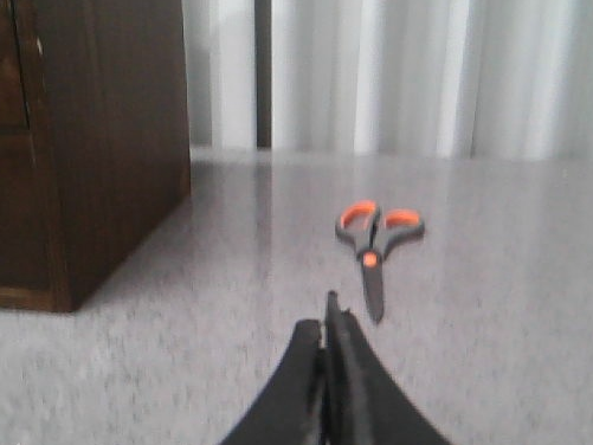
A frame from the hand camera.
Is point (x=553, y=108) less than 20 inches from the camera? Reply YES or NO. NO
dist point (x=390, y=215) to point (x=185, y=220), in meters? approximately 0.186 meters
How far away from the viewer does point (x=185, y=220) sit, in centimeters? approximately 53.3 centimeters
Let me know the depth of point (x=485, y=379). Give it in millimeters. approximately 318 millimeters
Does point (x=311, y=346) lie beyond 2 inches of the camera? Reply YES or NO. YES
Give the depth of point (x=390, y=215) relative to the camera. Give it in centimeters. approximately 53.0 centimeters
